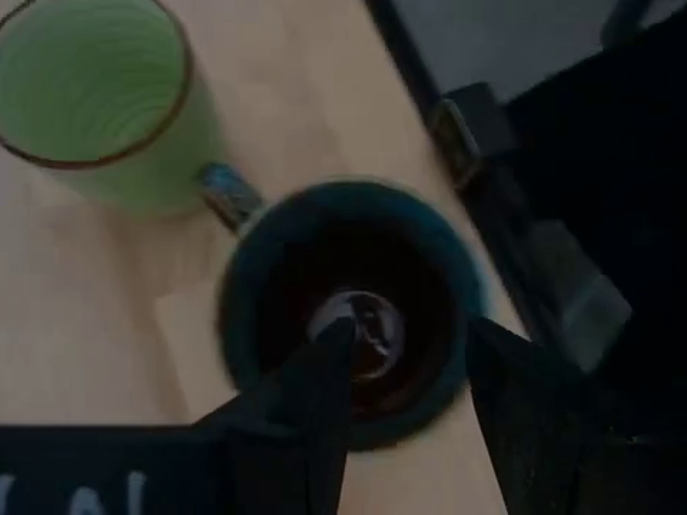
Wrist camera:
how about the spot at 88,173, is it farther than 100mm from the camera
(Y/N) Y.
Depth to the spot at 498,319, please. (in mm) 275mm.
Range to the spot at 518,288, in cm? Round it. 28cm.
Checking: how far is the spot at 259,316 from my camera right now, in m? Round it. 0.17m.
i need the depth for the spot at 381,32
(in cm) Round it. 32cm.
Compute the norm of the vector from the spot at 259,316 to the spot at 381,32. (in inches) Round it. 10in.
